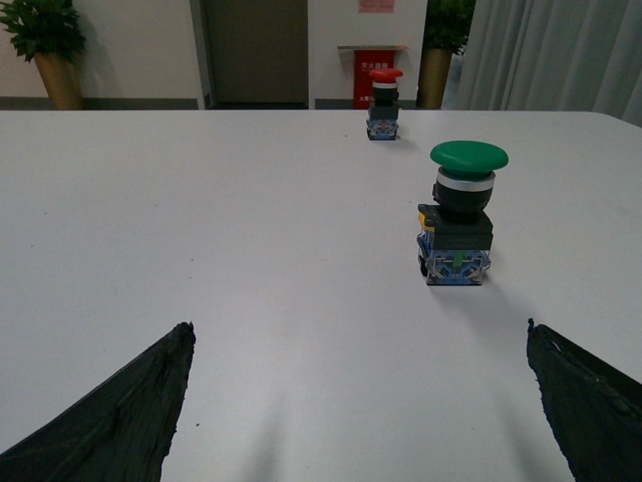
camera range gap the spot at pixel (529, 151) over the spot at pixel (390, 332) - 251 millimeters
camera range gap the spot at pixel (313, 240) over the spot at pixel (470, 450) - 133 millimeters
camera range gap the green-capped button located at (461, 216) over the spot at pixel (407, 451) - 64 millimeters
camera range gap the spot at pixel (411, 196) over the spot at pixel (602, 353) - 155 millimeters
